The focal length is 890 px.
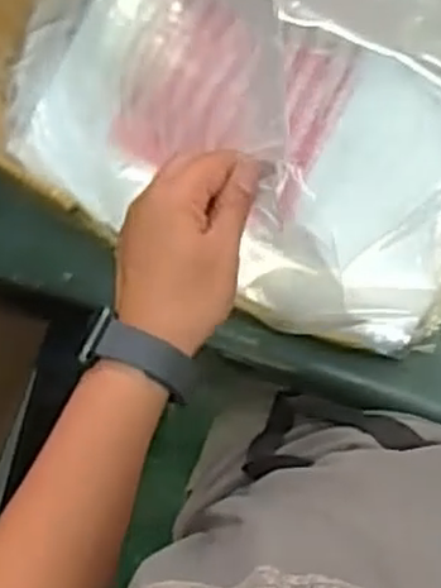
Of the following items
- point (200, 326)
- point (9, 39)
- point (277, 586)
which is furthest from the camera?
point (9, 39)

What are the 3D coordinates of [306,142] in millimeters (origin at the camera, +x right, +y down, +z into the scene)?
(76, -131, 790)

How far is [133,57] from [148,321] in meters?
0.370

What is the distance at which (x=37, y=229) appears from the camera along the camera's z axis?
980mm

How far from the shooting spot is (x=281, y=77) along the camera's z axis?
2.612 ft

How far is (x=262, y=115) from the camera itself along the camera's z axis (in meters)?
0.804

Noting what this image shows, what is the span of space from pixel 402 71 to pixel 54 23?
0.305m

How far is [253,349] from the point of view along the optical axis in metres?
0.818

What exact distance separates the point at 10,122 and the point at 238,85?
20.1cm

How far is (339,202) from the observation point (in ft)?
2.566

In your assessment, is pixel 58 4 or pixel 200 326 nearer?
pixel 200 326

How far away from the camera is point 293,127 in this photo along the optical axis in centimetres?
79.0

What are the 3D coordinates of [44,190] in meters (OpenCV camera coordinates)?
(-0.126, -0.074, 0.660)

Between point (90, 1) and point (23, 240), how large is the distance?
27.8 cm

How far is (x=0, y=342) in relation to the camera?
3.649ft

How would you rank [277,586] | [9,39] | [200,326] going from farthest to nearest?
1. [9,39]
2. [200,326]
3. [277,586]

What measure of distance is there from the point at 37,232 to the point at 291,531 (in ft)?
2.239

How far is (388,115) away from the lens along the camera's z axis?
0.779m

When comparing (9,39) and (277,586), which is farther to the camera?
(9,39)

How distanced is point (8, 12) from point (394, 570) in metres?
0.578

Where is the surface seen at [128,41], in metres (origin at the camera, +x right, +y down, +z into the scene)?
(-0.079, -0.217, 0.797)

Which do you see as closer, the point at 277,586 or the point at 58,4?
the point at 277,586

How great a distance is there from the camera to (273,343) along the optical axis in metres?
0.815
